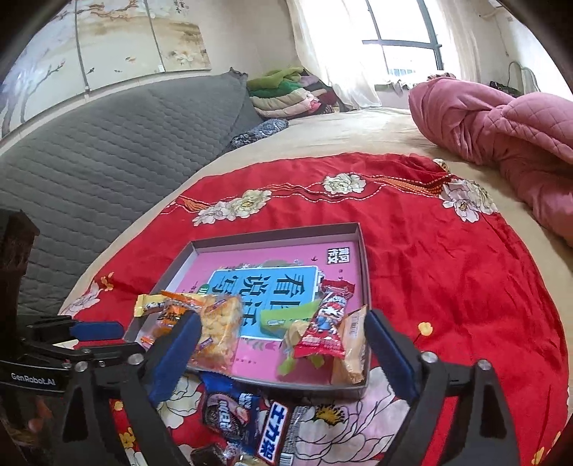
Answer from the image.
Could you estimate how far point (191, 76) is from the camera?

The camera is 113.5 centimetres from point (191, 76).

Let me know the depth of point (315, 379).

17.6 centimetres or so.

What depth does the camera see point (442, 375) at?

Point (442, 375) sits about 5.4 centimetres away.

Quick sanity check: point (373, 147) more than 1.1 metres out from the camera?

no

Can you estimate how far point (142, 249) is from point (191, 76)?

Around 149.1 centimetres.

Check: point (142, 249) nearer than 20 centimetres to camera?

no

